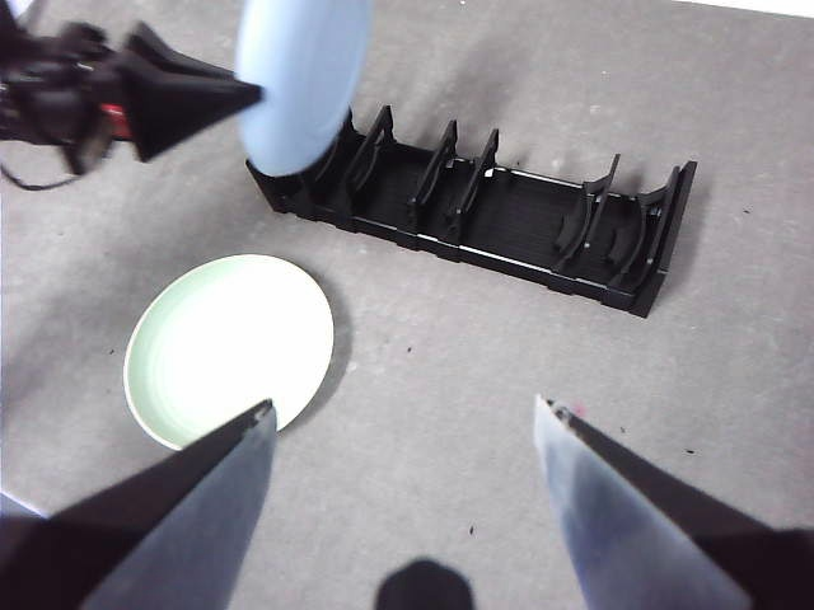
Prompt: What distance along the pointing axis separates the jaws from the black plate rack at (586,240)? Give it in centimeters. A rough figure will do. Number only.
Response: 39

Prompt: What is the lateral distance, with direction, from the gripper tips to the black plate rack? Give it in centimeters. A rough figure will do. Number only. Use signs: + is right.
Response: 15

